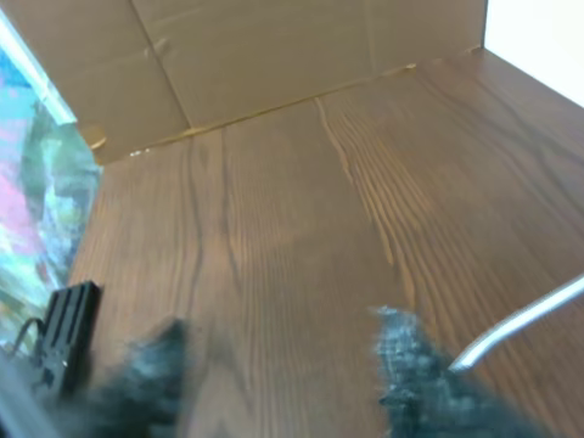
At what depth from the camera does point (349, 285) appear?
17.96 inches

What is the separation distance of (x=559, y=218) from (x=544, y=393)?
8.30 inches

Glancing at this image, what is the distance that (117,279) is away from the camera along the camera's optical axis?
556 millimetres

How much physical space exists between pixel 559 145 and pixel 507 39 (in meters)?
0.277

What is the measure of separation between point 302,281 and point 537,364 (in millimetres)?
243

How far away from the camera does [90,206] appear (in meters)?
0.714

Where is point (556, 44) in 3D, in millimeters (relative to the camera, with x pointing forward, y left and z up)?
(599, -395, 261)

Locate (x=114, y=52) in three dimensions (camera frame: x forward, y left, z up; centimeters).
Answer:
(69.4, 31.9, 29.9)

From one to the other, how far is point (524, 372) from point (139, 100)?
741mm

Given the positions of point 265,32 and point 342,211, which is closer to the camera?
point 342,211

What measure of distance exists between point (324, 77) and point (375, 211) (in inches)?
14.37

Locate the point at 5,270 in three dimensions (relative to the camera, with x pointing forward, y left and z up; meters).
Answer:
(0.984, 0.741, -0.134)

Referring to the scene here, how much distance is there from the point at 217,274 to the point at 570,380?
0.382 m

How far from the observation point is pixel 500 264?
43.1 cm

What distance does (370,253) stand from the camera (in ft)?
1.585

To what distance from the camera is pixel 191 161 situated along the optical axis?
73.8 cm

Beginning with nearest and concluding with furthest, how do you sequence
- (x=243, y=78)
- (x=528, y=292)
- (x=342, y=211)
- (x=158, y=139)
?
(x=528, y=292)
(x=342, y=211)
(x=243, y=78)
(x=158, y=139)

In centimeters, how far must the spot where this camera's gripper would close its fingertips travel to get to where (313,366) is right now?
32.3

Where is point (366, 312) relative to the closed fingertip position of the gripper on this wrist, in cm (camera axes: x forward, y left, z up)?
(33.2, -8.4, -6.5)

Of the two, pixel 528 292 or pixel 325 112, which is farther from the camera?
pixel 325 112

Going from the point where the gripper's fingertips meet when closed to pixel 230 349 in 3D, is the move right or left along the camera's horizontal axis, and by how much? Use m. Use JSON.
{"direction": "left", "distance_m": 0.064}

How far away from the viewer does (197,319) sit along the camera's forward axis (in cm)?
47.2

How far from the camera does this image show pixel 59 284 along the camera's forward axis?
1.038 metres

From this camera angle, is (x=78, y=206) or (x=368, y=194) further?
(x=78, y=206)

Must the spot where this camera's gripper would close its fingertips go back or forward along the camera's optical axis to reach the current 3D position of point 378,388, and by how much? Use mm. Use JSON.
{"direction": "back", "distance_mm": 22}

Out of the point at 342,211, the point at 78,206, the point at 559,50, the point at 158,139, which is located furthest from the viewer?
the point at 78,206

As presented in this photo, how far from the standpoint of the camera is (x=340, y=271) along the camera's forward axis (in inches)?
18.65
